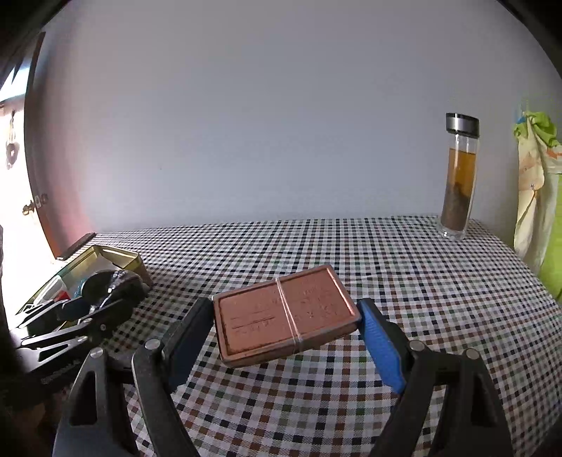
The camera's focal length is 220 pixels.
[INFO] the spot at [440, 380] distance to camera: 51 millimetres
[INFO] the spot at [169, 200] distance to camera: 443 millimetres
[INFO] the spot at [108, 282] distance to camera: 138 millimetres
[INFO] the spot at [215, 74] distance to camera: 298 millimetres
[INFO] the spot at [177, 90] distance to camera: 317 millimetres
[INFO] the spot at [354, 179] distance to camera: 365 millimetres
